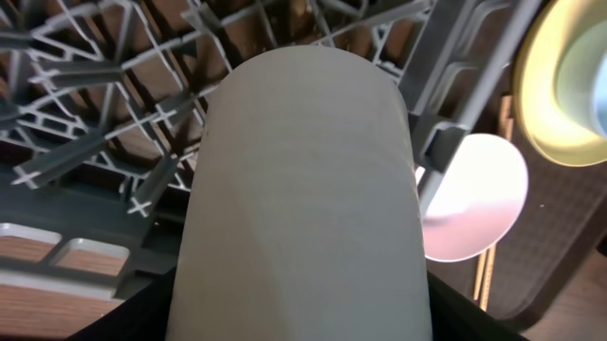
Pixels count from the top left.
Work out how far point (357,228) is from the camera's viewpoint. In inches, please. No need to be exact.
about 3 inches
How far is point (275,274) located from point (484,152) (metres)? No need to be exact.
about 0.28 metres
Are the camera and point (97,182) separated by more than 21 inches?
no
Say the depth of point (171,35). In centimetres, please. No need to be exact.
about 22 centimetres
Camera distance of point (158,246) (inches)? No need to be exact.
about 9 inches
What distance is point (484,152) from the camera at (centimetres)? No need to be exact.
about 28 centimetres
